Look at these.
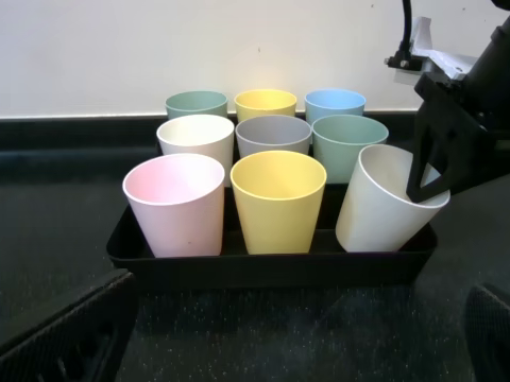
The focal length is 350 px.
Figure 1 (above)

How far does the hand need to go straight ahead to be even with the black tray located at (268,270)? about 15.0 cm
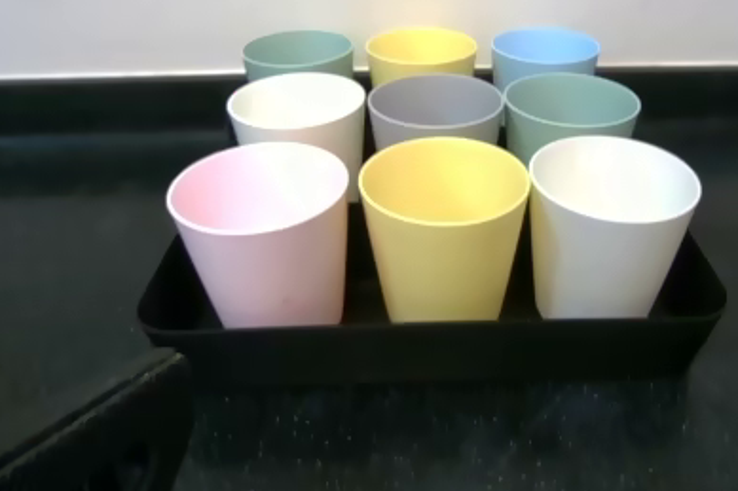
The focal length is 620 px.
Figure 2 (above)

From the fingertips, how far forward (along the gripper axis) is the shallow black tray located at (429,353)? about 15.2 cm
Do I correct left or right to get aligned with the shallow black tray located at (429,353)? left
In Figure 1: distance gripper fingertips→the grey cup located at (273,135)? about 30.7 cm
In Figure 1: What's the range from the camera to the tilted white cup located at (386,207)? about 25.8 cm
